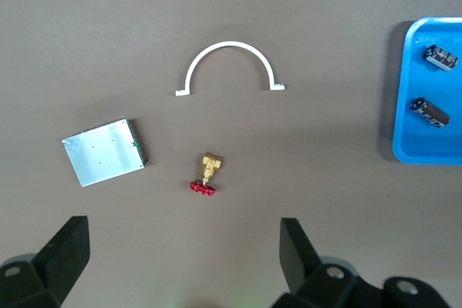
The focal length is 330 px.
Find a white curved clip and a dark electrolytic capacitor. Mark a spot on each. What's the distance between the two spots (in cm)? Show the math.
White curved clip: at (231, 44), depth ≈ 57.8 cm
Dark electrolytic capacitor: at (421, 105), depth ≈ 58.0 cm
Offset across the image ≈ 36.0 cm
Depth offset = 58.0 - 57.8 = 0.2 cm
Total distance = √(offset across the image² + depth offset²) = √(36.0² + 0.2²) = 36.0 cm
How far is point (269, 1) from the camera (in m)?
0.58
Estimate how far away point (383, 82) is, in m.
0.60
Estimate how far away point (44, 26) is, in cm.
60.4
